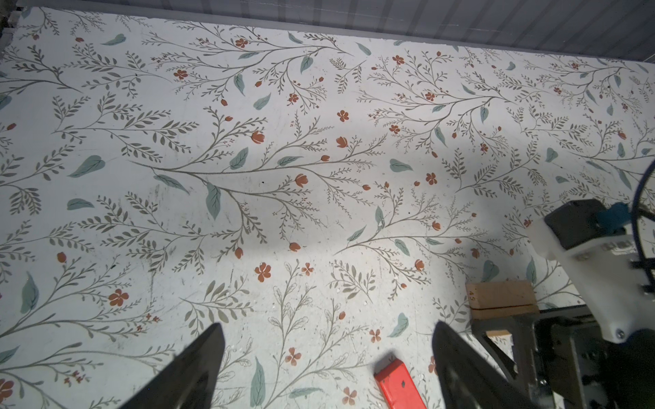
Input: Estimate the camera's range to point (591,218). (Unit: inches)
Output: 7.3 in
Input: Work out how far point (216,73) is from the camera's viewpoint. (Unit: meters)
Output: 0.303 m
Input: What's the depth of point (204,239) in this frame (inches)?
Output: 9.3 in
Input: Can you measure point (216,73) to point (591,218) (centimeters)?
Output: 41.5 cm
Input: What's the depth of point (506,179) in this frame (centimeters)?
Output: 32.7 cm
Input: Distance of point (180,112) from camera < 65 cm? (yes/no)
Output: yes
